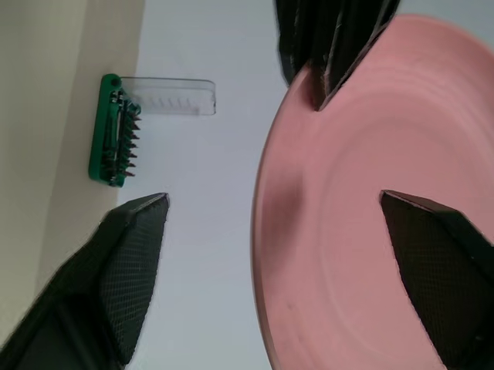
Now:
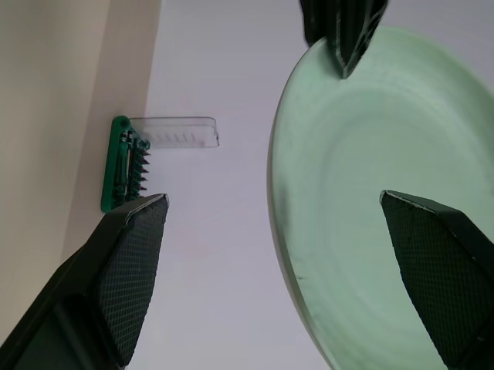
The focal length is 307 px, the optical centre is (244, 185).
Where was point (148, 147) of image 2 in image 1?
[139, 112]
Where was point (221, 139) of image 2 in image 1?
[219, 106]
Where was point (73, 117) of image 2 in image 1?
[59, 69]
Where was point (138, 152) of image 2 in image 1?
[128, 116]
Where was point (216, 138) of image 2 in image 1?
[213, 105]
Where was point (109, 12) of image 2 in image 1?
out of view
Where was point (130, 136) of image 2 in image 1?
[120, 97]
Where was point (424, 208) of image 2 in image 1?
on the gripper
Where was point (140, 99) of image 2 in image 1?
[130, 57]
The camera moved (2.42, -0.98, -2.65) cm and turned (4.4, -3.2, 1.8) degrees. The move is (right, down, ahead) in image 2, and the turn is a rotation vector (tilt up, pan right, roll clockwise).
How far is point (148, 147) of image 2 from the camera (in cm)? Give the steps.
In image 1: (139, 112)
Lens distortion: small
Without the rotation = (139, 112) rotated by (-4.4, 3.2, -1.8) degrees = (157, 140)
Disparity in x = 157 - 148 = 9 px, too small to triangulate
Depth ~ 55.8 cm
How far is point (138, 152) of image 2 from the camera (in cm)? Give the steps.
In image 1: (128, 116)
Lens distortion: small
Without the rotation = (128, 116) rotated by (-4.4, 3.2, -1.8) degrees = (147, 145)
Disparity in x = 147 - 138 = 9 px, too small to triangulate
Depth ~ 51.6 cm
